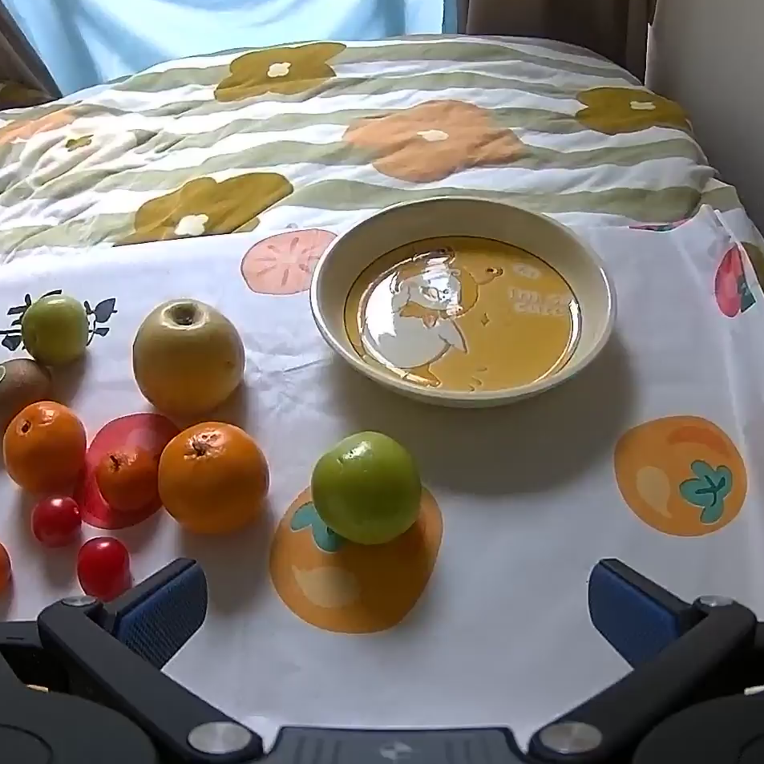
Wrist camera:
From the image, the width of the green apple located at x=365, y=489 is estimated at 5.3 cm.
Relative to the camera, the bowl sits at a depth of 39.2 cm.
